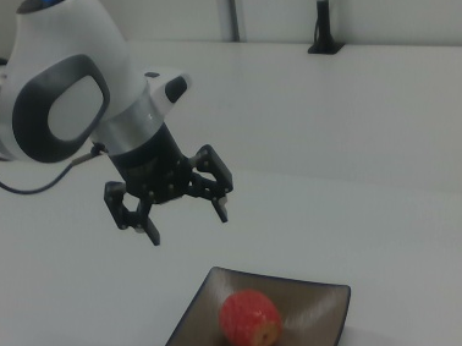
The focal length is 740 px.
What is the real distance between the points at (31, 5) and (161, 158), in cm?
21.8
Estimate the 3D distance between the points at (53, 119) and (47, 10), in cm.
10.5
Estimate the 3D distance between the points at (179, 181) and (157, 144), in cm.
7.0
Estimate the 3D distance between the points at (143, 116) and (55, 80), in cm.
12.6
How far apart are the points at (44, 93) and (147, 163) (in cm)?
17.5
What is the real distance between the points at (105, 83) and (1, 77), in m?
0.102
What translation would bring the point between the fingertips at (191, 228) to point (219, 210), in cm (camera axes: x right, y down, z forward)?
3.3, -2.2, -3.3
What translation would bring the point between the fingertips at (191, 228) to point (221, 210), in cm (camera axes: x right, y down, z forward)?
3.6, -2.2, -3.3
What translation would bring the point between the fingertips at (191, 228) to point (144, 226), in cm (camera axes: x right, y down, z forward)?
-5.8, -0.2, -1.7
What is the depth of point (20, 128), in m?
0.679
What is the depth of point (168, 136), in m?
0.831
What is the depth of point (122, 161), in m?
0.819
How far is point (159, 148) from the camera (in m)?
0.816
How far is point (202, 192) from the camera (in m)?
0.873
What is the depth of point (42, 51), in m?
0.694
